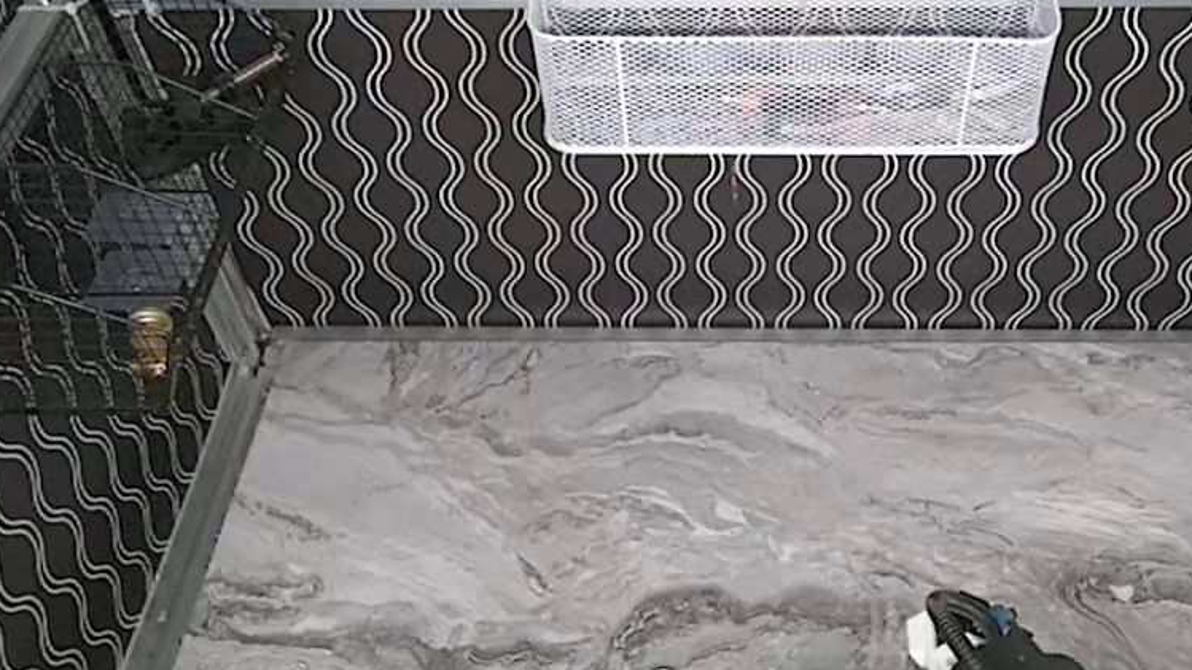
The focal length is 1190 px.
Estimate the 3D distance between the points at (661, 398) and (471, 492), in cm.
20.7
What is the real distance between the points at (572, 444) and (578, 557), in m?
0.131
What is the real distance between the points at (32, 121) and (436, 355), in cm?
43.3
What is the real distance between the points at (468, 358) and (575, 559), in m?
0.274
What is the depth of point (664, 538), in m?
1.069
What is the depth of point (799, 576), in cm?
104.7
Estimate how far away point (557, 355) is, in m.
1.214
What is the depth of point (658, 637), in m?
1.008
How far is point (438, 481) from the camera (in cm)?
110.9
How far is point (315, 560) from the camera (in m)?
1.053
